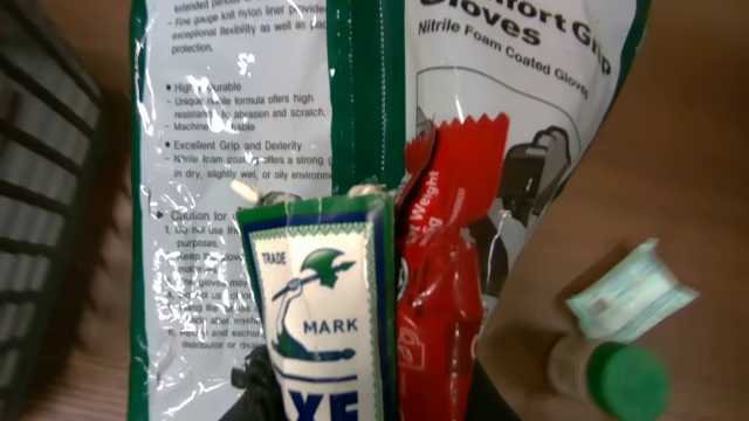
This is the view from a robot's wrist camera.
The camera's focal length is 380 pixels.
Tip to tip, the pale green soft plastic packet at (638, 292) measures about 12 centimetres.
